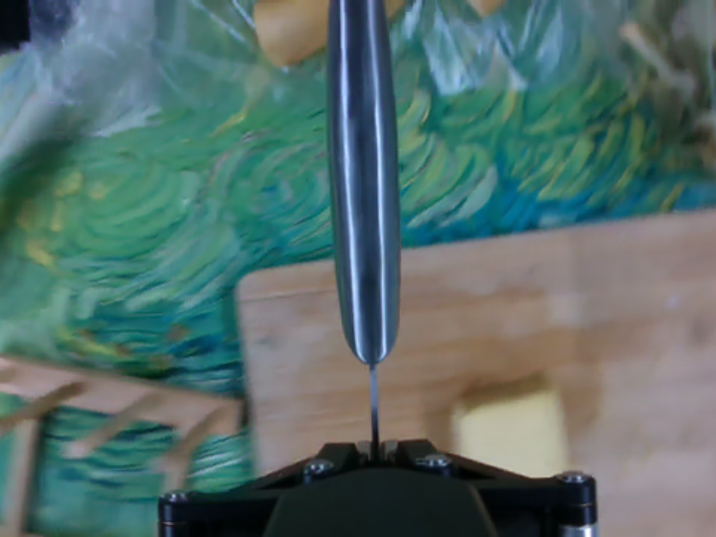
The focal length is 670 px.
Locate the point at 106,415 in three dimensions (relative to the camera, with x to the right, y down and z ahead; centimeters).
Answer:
(-15.7, 9.2, 42.8)

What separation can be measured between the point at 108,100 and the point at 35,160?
0.056 meters

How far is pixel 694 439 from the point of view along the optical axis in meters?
0.395

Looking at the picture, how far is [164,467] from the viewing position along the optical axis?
428 mm

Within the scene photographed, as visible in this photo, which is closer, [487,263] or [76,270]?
[487,263]

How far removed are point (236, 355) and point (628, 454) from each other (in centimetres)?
24.6

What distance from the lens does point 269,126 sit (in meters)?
0.412

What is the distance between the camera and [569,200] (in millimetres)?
405

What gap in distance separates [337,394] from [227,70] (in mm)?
204

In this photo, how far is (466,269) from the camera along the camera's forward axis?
397mm

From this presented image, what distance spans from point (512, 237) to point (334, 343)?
123 millimetres

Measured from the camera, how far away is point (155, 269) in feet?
1.387

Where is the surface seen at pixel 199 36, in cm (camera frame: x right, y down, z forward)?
(-9.3, -13.6, 40.3)

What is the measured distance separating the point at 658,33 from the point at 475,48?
10.3 cm

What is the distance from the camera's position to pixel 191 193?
0.418 m

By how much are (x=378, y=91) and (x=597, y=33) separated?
11.82 inches

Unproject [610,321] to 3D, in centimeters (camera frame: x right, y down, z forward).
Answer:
(15.0, 3.1, 39.4)

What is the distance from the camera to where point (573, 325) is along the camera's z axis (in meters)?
0.395

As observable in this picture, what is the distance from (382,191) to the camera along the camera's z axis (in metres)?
0.149
